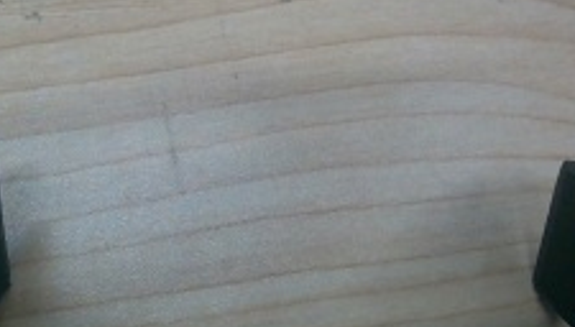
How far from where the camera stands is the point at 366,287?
10.0 centimetres

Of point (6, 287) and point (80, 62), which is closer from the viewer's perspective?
point (6, 287)

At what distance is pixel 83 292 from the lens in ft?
0.307

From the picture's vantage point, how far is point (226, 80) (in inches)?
4.53

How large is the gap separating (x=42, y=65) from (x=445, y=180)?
3.36 inches

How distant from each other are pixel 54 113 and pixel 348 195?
0.198 ft

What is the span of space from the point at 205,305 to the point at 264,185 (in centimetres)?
2.5

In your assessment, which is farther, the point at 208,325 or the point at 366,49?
the point at 366,49

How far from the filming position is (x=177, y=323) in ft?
0.307

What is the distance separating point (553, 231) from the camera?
90 millimetres

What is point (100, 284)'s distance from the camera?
0.095 meters

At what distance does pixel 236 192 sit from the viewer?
10.5cm

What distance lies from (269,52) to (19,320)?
7.2 centimetres

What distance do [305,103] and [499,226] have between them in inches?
1.70

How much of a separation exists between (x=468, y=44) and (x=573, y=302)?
60 mm

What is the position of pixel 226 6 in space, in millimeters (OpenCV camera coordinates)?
(-14, -35, 123)

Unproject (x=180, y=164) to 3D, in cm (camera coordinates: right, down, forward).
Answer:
(-2.1, 0.0, 10.6)

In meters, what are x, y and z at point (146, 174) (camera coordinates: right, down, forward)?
(-0.027, 0.002, 0.104)

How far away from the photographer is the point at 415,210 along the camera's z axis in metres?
0.107

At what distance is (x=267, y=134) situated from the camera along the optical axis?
0.111 meters
